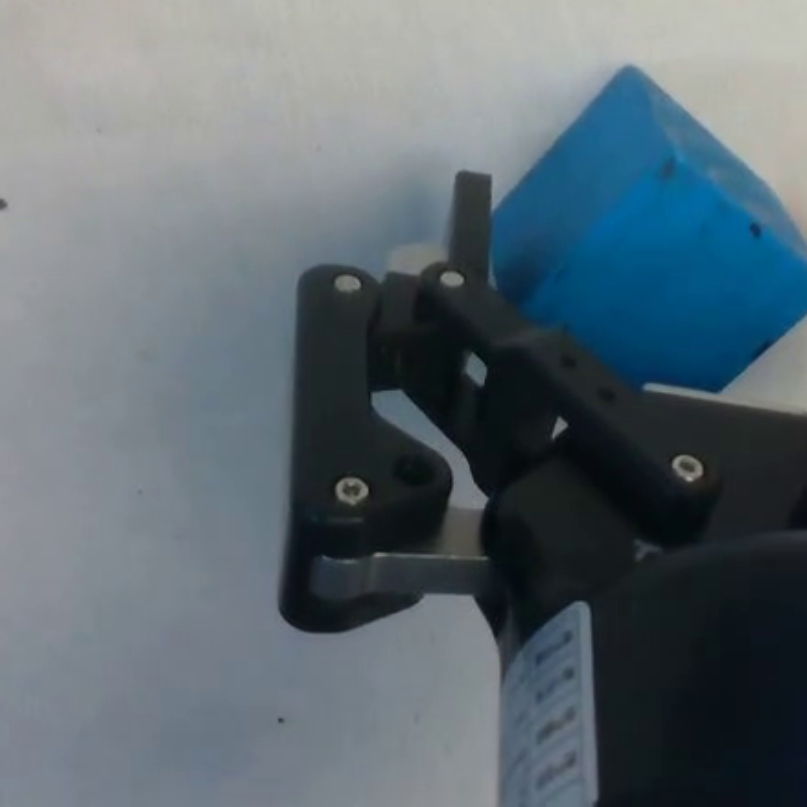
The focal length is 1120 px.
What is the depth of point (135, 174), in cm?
25.8
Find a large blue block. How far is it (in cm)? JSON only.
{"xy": [638, 240], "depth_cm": 22.0}
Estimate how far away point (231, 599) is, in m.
0.331
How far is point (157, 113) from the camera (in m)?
0.251
